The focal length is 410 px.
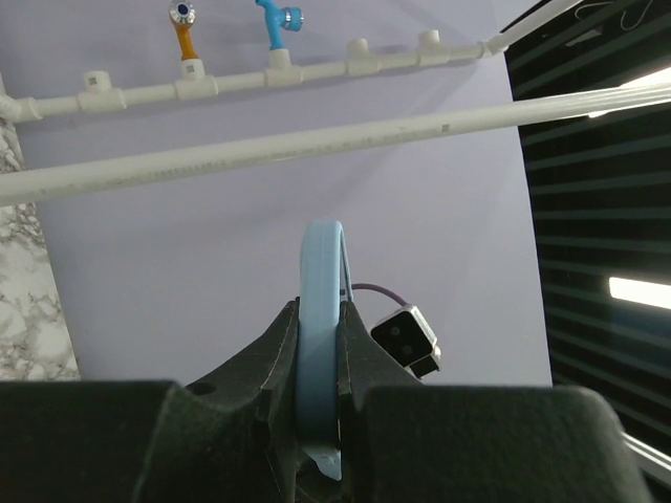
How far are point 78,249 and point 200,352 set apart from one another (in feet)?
0.930

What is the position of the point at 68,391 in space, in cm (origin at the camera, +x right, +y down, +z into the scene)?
(-2.2, 1.1, 3.3)

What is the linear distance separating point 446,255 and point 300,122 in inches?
15.89

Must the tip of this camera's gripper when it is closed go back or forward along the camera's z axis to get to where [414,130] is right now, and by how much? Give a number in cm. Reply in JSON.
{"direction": "forward", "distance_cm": 24.5}

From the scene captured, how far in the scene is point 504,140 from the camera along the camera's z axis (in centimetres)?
88.4

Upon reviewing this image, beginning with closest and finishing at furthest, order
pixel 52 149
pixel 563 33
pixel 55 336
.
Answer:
1. pixel 55 336
2. pixel 52 149
3. pixel 563 33

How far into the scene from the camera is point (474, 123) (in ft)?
1.363

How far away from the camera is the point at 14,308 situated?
1.800ft

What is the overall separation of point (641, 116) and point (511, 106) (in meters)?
1.901

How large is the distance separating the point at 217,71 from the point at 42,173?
510 mm

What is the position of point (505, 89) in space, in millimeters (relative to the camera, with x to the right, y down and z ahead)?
(358, -358, 874)

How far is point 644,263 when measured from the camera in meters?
1.992

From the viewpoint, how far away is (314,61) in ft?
2.587

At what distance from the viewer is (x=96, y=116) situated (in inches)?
28.05

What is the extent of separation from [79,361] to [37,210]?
0.892ft

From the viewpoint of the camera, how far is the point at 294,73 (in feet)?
2.364

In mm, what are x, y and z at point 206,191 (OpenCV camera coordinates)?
(-247, -121, 761)

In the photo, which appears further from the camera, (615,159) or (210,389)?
(615,159)

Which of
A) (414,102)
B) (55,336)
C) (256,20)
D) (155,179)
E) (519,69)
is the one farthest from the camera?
(519,69)

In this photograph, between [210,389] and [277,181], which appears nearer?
[210,389]

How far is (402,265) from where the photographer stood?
2.797 ft

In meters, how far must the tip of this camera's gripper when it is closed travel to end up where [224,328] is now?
0.681

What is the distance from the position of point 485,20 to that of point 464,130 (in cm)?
60.9

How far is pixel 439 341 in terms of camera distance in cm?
88.1

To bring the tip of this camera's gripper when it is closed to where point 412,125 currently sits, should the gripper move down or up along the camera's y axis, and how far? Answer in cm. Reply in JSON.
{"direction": "up", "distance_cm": 14.5}

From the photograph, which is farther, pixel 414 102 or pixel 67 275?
pixel 414 102

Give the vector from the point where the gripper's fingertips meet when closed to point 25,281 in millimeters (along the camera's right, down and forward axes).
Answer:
(-448, 17, 440)
